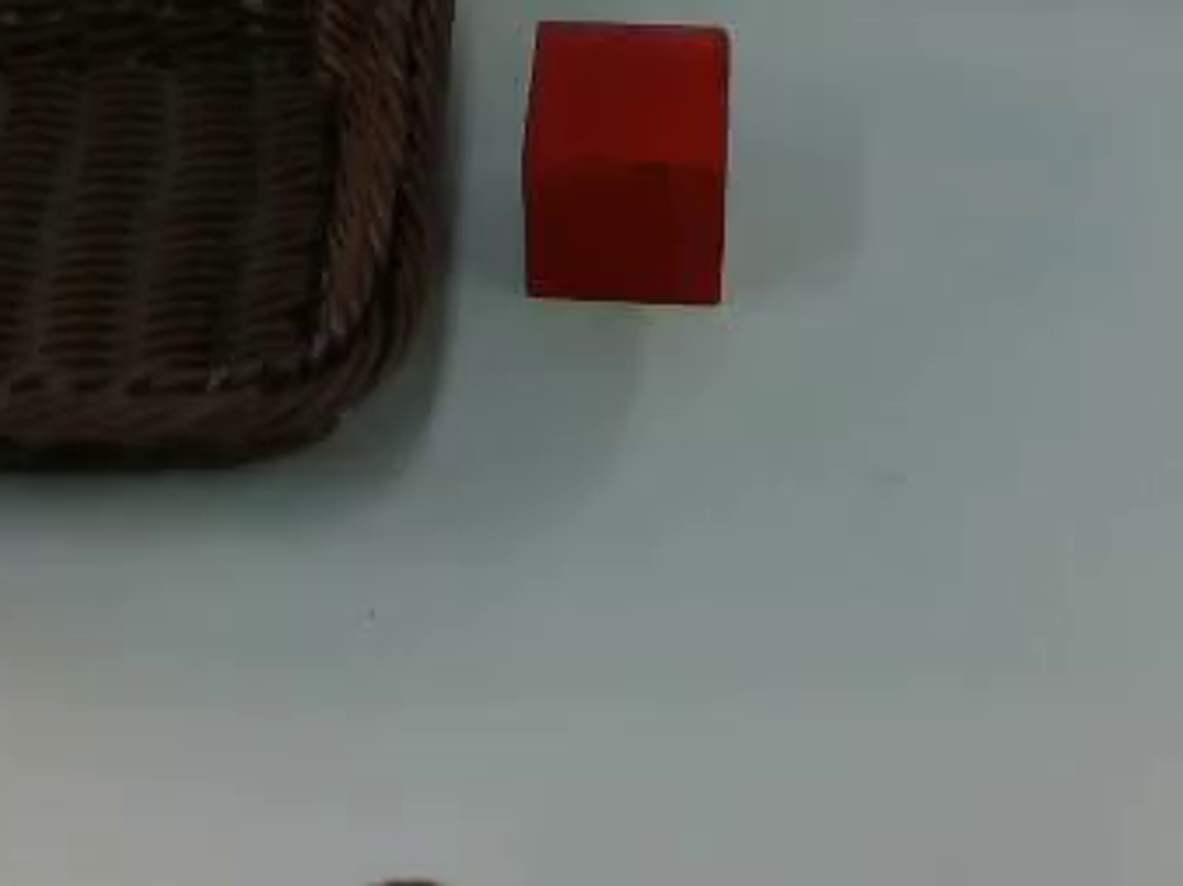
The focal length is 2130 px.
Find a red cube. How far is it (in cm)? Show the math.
Position in the image: (628, 103)
Opposite edges: (623, 299), (630, 26)
Size in the image = sqrt((630 - 623)^2 + (299 - 26)^2) = 273 px
Physical size ≈ 6.6 cm
Distance = focal length * physical size / size in the image = 2130 * 6.6 / 273 = 51.5 cm
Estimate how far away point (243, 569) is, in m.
0.47
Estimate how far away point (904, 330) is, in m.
0.52
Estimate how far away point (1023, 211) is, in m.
0.54
